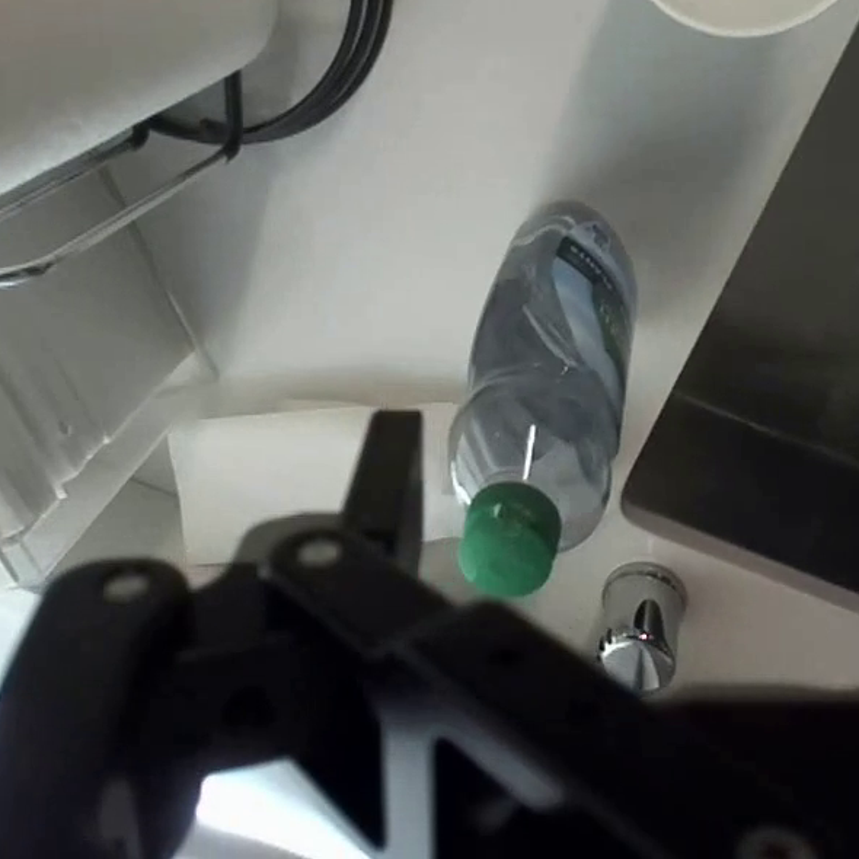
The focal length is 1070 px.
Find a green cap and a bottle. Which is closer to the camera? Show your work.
Green cap: at (508, 543), depth ≈ 31.0 cm
Bottle: at (535, 434), depth ≈ 34.6 cm
Comparison: 31.0 < 34.6
Closer: green cap
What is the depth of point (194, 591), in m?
0.113
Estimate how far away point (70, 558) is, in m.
0.552
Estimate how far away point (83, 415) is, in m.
0.471
